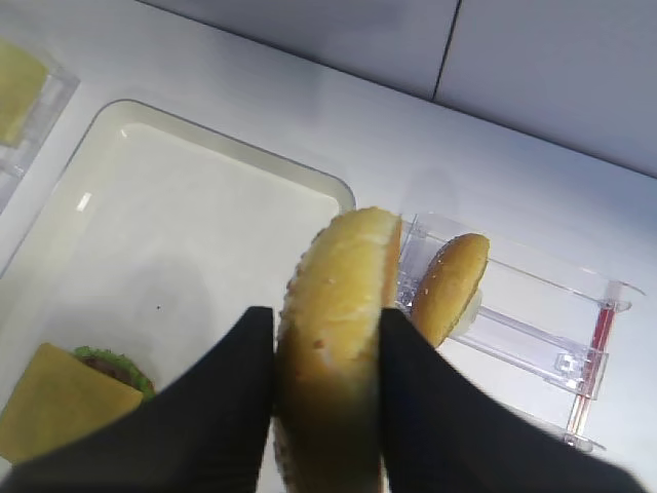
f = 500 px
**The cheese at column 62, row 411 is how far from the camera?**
369 mm

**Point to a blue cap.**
I don't see a blue cap.

